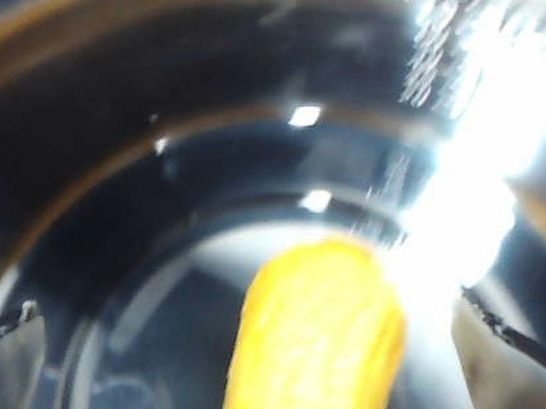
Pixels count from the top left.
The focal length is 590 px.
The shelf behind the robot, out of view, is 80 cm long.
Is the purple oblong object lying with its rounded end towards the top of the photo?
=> The oblong object is yellow-orange, not purple, though its rounded end does point towards the top.
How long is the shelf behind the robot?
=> The shelf behind the robot is 80 cm long.
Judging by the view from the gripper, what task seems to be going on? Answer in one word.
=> Grasping
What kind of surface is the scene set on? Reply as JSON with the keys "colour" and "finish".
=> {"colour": "dark", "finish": "shiny"}
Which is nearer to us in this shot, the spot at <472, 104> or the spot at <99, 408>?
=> spot at <472, 104>
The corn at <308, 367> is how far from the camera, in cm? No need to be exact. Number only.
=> 13
